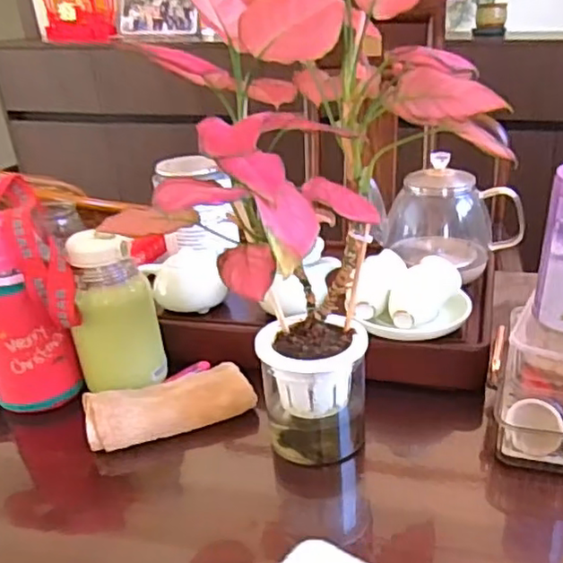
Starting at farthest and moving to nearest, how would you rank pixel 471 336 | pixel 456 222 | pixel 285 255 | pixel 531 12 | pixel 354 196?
pixel 531 12, pixel 456 222, pixel 471 336, pixel 354 196, pixel 285 255

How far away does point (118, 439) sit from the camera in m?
0.645

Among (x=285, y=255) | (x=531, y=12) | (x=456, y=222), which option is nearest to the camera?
(x=285, y=255)

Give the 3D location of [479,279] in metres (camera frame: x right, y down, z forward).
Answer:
(0.281, -0.003, 0.865)

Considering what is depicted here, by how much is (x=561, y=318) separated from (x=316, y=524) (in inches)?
13.19

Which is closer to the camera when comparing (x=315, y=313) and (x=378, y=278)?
(x=315, y=313)

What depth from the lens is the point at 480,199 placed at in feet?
2.682

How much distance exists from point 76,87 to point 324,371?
6.780 ft

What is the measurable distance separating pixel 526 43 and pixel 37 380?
180.8cm

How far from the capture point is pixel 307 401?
0.581m

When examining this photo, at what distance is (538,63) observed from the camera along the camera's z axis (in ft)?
6.433

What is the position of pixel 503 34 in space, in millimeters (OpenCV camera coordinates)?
(719, -784, 2056)

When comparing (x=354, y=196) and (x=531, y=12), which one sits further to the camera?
(x=531, y=12)

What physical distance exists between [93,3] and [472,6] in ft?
4.687

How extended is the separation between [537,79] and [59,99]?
5.294 feet

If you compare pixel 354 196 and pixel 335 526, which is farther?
pixel 335 526

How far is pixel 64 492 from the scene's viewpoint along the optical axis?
78.7 centimetres

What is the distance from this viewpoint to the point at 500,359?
62.4 cm

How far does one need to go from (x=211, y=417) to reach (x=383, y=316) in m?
0.223

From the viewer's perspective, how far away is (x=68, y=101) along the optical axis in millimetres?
2386

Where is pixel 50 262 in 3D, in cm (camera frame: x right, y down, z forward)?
(-23.1, -1.5, 67.6)

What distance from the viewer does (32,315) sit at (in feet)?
2.265

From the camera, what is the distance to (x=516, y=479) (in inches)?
22.52
